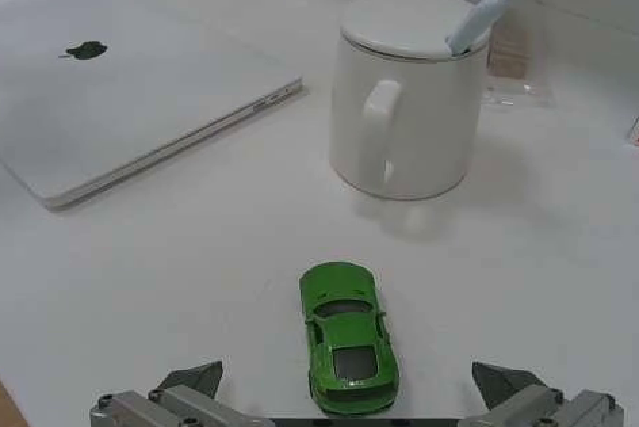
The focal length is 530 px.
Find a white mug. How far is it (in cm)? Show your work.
Pixel: (406, 96)
Opposite edges: (332, 79), (481, 102)
Apparent size = sqrt((481 - 332)^2 + (102 - 79)^2) = 151 px
Actual size: about 8.5 cm
Depth = focal length * actual size / apparent size = 530 * 8.5 / 151 = 29.8 cm
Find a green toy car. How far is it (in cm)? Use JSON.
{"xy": [348, 353], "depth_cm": 22.5}
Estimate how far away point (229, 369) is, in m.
0.245
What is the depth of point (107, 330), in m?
0.259
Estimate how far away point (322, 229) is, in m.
0.310
